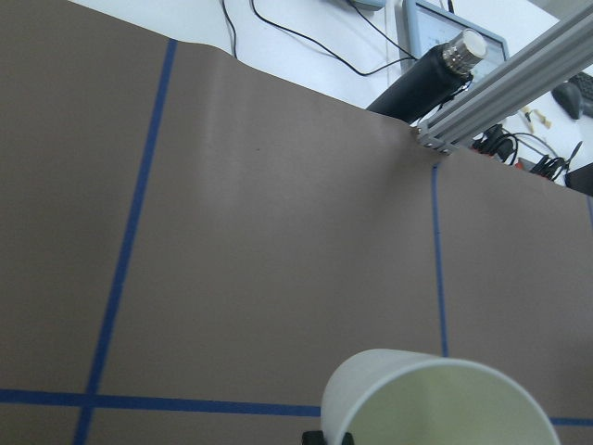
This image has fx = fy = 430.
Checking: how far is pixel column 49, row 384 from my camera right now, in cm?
34.7 cm
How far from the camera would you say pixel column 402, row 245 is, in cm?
57.0 cm
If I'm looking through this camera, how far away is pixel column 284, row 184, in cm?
51.5 cm
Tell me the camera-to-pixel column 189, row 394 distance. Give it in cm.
39.2 cm
